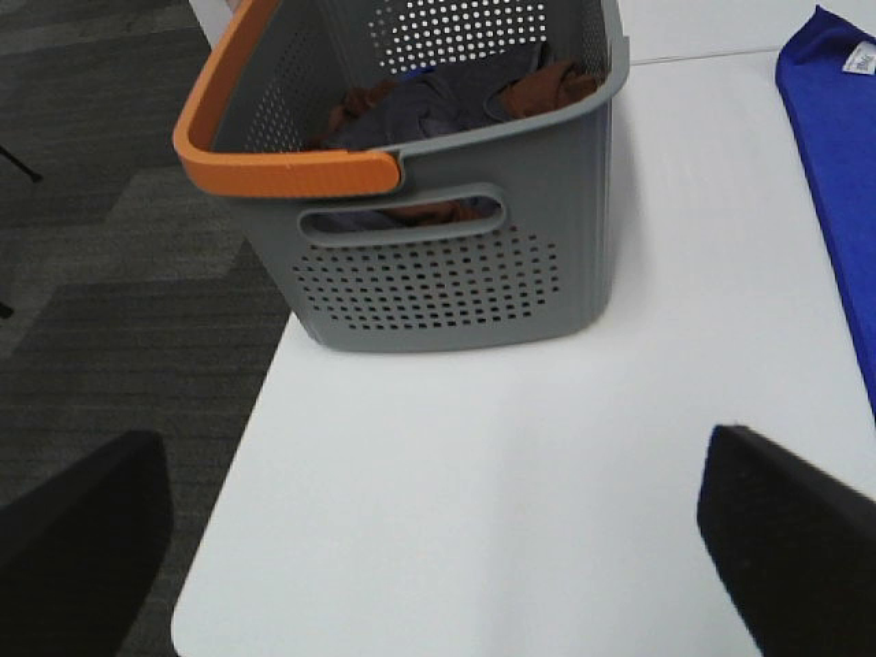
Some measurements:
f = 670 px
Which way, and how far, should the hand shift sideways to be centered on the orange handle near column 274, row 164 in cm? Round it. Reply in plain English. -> That's 8cm to the left.
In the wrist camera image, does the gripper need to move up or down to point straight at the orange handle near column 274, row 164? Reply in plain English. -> Up, in the image.
